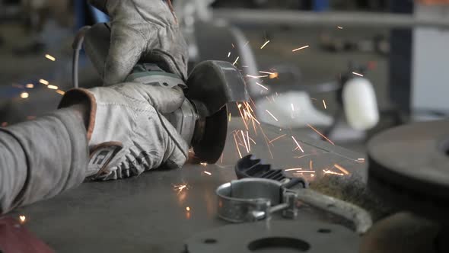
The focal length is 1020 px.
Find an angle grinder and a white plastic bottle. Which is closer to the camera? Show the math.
Angle grinder: pixel (196, 91), depth ≈ 134.9 cm
White plastic bottle: pixel (360, 104), depth ≈ 247.3 cm
Depths: 134.9 < 247.3
Answer: angle grinder
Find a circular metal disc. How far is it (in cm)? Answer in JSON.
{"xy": [212, 137], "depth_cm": 134.2}
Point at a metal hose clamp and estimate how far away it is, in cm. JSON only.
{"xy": [254, 200], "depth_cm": 109.0}
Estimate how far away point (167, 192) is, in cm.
122.7
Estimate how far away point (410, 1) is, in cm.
313.4
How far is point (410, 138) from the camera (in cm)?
103.4
